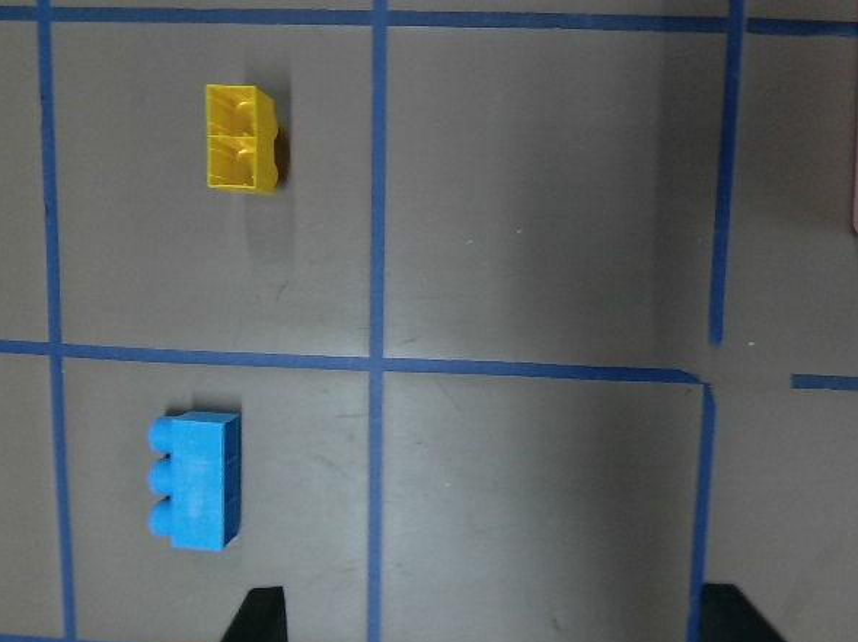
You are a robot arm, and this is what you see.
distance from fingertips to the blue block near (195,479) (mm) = 366
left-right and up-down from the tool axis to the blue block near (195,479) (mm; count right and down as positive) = -188, 67
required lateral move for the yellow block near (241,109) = left
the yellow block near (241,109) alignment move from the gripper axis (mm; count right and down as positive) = -148, -184
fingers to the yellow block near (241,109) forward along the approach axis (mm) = 307
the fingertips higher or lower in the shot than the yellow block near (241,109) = lower
